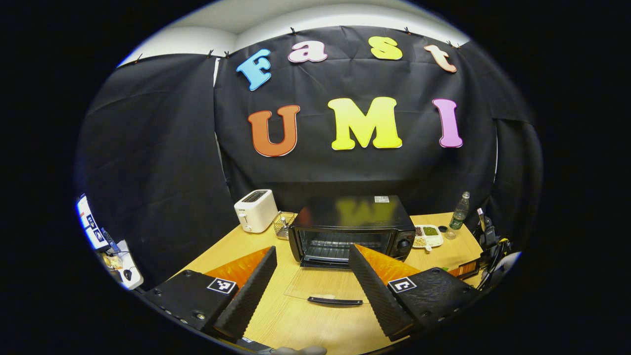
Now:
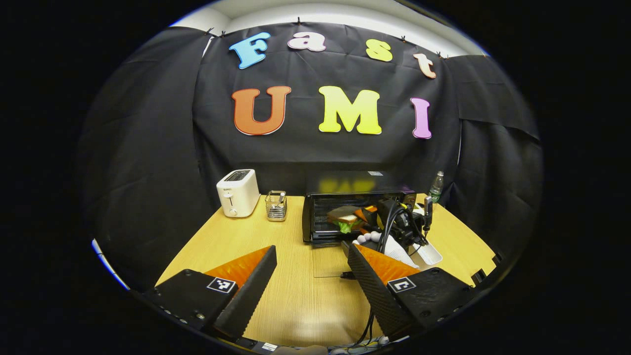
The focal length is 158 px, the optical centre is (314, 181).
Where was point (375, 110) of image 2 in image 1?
[393, 119]
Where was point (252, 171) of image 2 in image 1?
[268, 192]
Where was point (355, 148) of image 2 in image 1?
[372, 165]
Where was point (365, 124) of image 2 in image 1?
[383, 137]
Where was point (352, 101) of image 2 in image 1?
[365, 112]
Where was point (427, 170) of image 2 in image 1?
[460, 184]
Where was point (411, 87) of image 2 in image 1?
[432, 86]
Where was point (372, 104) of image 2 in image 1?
[389, 113]
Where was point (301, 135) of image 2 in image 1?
[316, 155]
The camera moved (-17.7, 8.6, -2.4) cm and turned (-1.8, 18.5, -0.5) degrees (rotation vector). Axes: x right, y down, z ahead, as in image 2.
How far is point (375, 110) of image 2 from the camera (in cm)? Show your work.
Same point in image 1: (393, 119)
Lens distortion: too large to triangulate
Depth ≈ 76.3 cm
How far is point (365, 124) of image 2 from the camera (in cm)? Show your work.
Same point in image 1: (383, 137)
Lens distortion: too large to triangulate
Depth ≈ 78.3 cm
